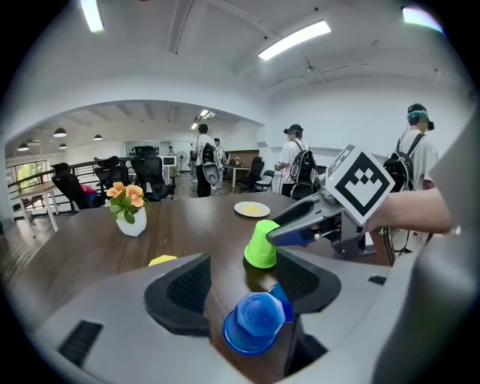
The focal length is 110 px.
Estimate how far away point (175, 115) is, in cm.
396.6
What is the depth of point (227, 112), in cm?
228.2
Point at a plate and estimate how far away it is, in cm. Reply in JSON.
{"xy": [247, 208], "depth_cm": 48.9}
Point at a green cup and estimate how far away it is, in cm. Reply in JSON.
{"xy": [260, 253], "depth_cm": 19.2}
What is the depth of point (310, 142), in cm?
213.2
